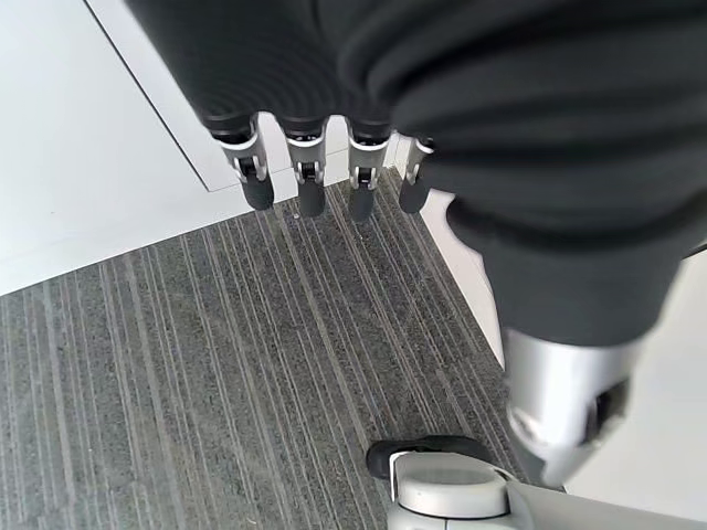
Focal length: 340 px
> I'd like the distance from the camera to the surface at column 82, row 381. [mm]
Roughly 620 mm from the viewpoint.
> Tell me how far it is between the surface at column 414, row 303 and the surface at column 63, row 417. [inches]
I'd say 25.6 in.
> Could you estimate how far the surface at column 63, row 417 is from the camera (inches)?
Around 23.5 in.
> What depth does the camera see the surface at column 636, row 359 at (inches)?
2.4 in from the camera.
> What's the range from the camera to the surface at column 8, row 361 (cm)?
It's about 63.6 cm away.
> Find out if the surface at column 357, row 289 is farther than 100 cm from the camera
no
